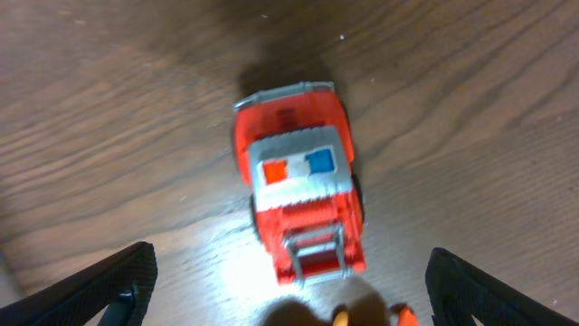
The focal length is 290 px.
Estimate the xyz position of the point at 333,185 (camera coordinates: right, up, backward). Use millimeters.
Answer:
(19, -9, -119)

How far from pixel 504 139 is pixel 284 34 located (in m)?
0.152

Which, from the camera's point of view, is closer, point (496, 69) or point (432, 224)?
point (496, 69)

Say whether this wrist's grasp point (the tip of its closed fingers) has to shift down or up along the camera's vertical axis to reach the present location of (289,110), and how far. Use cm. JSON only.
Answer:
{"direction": "up", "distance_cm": 5.8}

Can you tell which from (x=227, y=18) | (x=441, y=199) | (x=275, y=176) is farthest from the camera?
(x=441, y=199)

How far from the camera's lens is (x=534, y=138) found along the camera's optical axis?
7.26 inches

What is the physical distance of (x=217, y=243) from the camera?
197 mm

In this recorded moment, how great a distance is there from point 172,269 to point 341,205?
0.137 m

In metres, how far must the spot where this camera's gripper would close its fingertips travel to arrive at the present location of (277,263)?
0.051

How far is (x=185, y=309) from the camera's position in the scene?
0.208m

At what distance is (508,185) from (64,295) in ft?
0.763

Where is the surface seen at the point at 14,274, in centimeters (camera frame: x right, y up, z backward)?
(-18.7, -7.8, -20.1)

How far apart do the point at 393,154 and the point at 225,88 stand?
0.366ft

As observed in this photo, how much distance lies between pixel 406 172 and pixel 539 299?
14.1cm

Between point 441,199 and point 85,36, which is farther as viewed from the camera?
point 441,199

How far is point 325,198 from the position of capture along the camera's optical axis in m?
0.123

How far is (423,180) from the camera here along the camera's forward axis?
19.0 centimetres

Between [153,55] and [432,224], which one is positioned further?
[432,224]

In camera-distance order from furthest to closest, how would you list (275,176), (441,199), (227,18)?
(441,199) → (227,18) → (275,176)

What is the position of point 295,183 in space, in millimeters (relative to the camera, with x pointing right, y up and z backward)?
(3, -9, -117)

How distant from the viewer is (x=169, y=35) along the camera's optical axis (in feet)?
0.554

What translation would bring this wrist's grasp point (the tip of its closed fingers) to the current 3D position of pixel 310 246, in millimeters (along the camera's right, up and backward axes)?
(11, -4, -39)

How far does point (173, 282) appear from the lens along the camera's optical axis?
0.668 ft

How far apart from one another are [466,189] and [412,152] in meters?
0.045

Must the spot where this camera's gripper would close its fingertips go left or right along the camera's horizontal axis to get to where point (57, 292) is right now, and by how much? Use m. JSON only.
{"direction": "left", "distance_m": 0.048}

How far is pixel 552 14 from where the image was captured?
0.554 feet

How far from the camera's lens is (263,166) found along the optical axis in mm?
116
